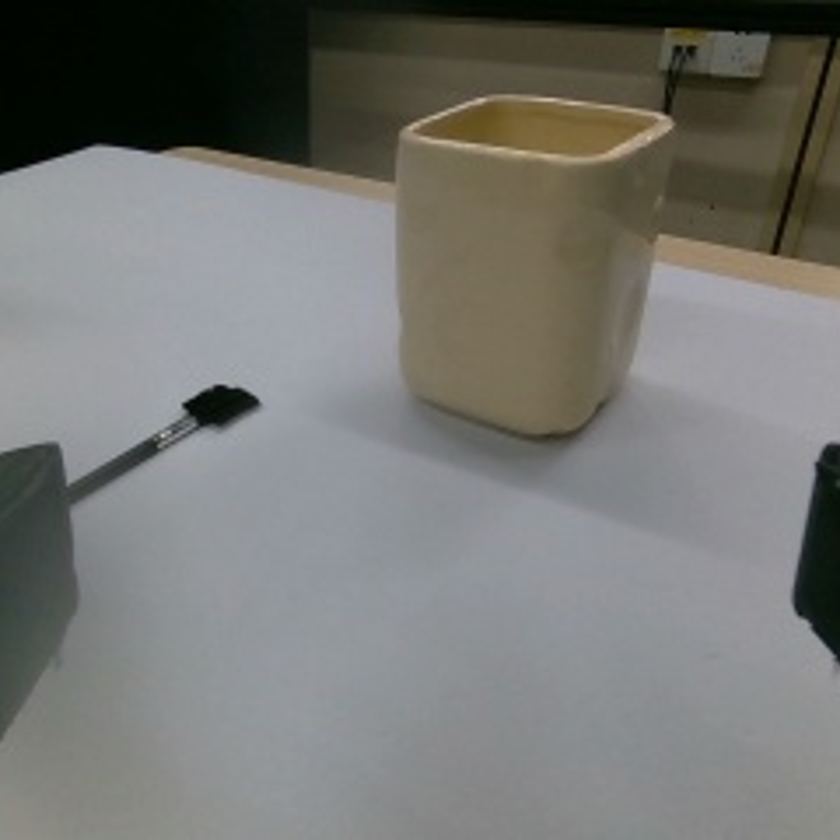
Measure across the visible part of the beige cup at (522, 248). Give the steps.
Real span: about 13.4 cm
Opposite edges: (502, 426), (540, 99)
Span in the image = sqrt((540 - 502)^2 + (426 - 99)^2) = 329 px
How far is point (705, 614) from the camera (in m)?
0.22
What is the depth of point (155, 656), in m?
0.22
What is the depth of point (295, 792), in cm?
18.3
